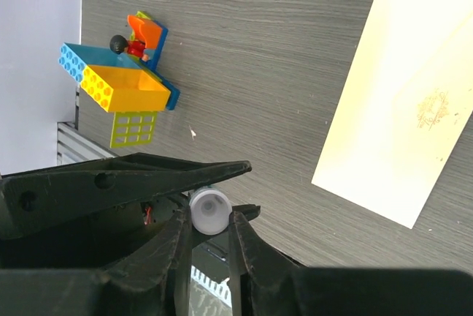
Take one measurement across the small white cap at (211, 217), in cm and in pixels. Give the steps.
True size ≈ 2.3 cm
Edge pixels: (208, 187), (214, 234)
Apparent size = √((214 - 208)² + (234 - 187)²) = 47 px
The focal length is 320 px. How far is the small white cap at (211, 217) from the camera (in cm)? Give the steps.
Distance = focal length · true size / apparent size = 320 · 2.3 / 47 = 15.7 cm
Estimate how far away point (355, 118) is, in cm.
31.9
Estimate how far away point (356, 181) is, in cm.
33.0
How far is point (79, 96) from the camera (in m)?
0.670
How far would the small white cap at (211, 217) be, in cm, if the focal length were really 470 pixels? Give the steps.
Distance = focal length · true size / apparent size = 470 · 2.3 / 47 = 23.0 cm
